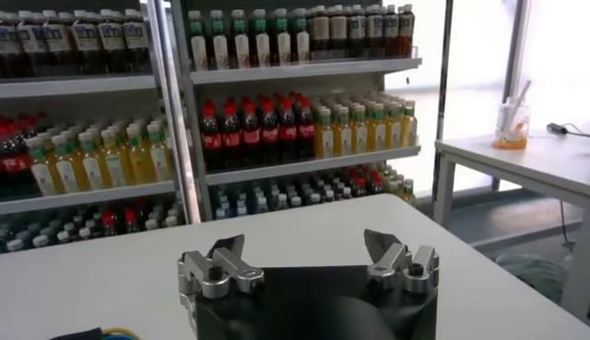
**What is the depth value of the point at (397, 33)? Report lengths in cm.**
118.1 centimeters

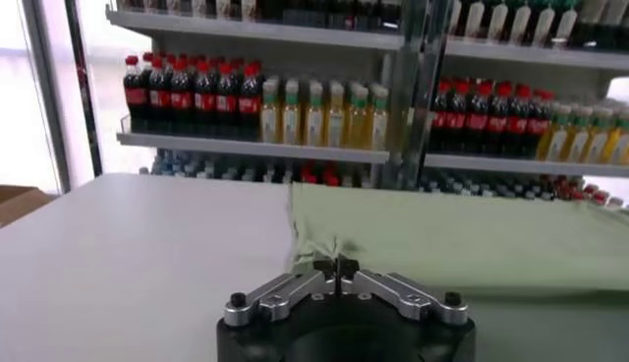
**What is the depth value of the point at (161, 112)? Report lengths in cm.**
103.0 centimeters

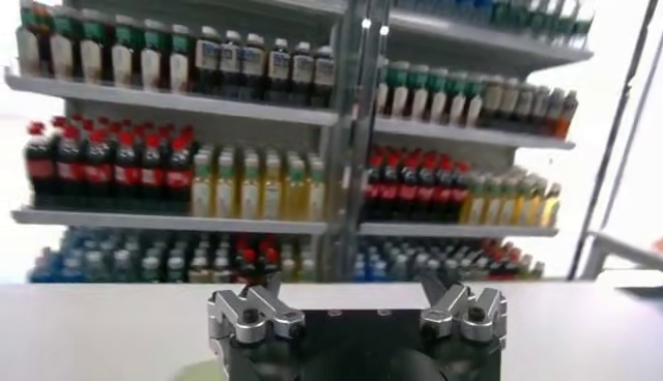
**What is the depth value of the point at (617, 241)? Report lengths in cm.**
114.3 centimeters

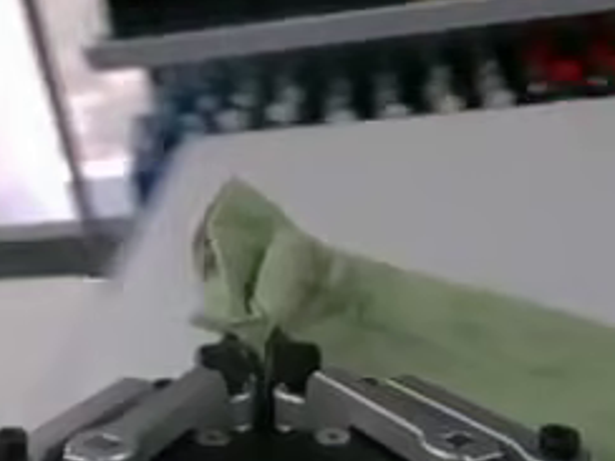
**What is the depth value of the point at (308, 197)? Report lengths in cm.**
52.2 centimeters

